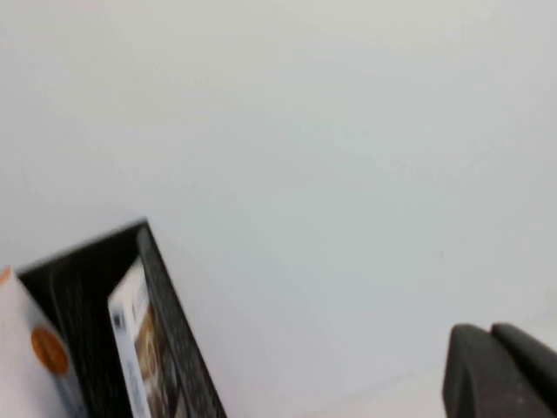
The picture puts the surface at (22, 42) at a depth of 42.6 cm.
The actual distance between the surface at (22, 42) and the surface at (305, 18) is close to 23.3 cm.
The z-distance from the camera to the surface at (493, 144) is 51.5 cm.
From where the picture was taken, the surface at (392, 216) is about 51.6 cm away.
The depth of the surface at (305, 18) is 46.0 cm.
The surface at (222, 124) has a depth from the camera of 46.7 cm.
